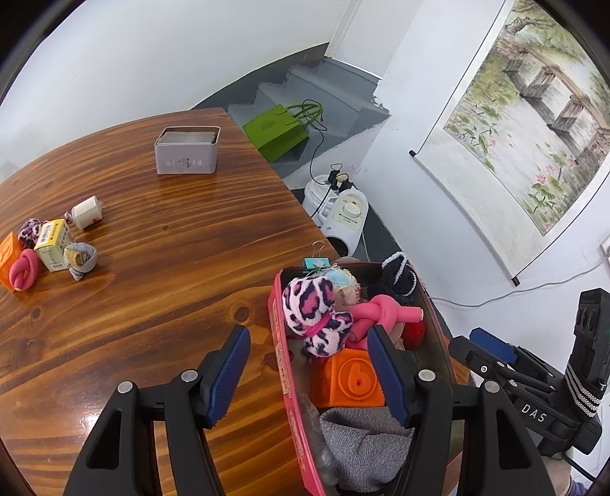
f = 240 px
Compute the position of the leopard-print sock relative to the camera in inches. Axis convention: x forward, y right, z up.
(6.7, 0.2, -1.3)
